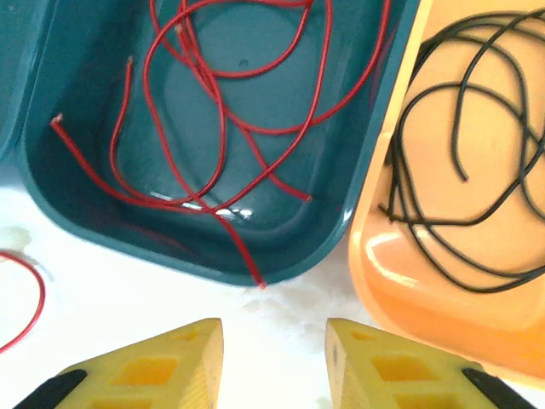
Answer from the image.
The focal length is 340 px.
Estimate the true distance between the teal bin at (77, 192) and the orange bin at (383, 281). Round it.
approx 7 inches
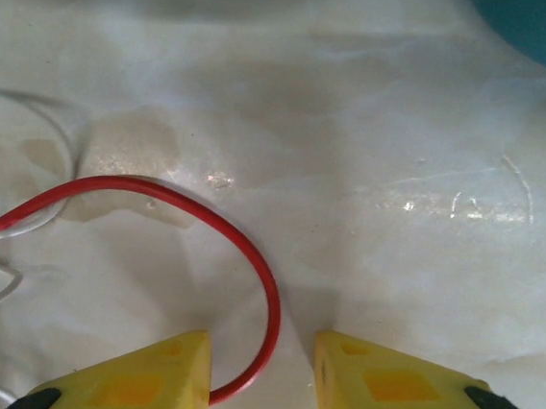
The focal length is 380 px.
Estimate the true distance between pixel (500, 285) and pixel (378, 79). Round it.
approx 2 inches
